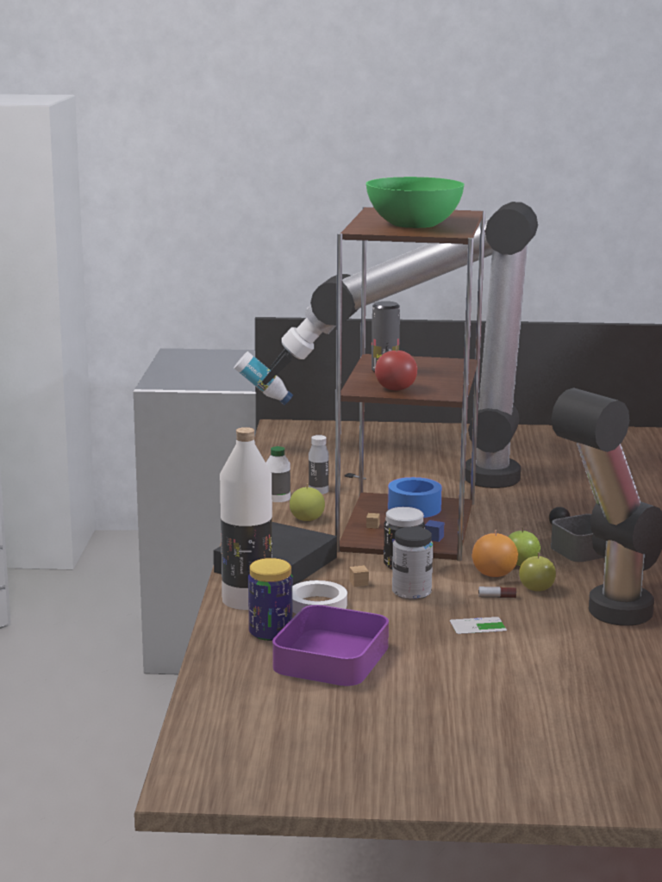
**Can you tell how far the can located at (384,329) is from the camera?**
The can located at (384,329) is at a depth of 281 centimetres.

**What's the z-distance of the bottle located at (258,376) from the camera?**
The bottle located at (258,376) sits 324 centimetres from the camera.

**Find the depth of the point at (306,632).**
The depth of the point at (306,632) is 245 centimetres.

